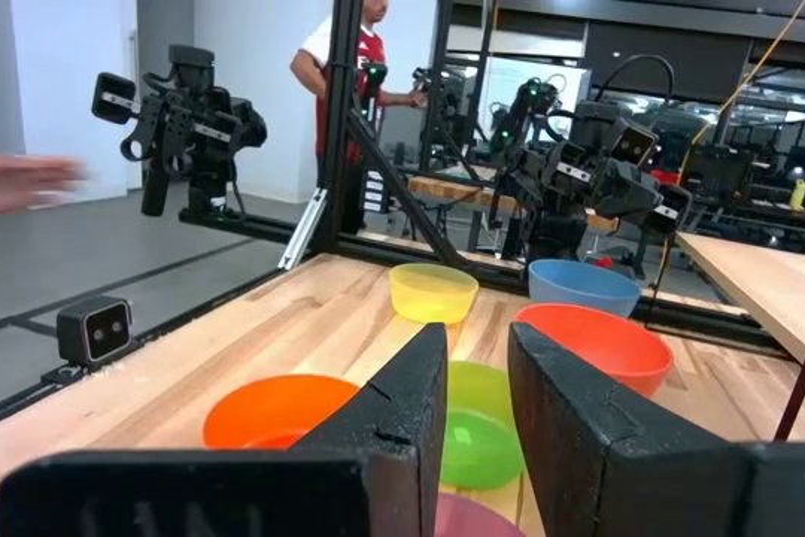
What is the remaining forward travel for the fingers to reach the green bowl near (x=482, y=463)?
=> About 19.9 cm.
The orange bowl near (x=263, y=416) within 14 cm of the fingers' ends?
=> Nope.
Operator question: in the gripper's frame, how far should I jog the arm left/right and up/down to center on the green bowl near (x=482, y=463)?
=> 2.1 cm right and 21.5 cm down.
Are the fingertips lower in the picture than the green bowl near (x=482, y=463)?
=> Nope.
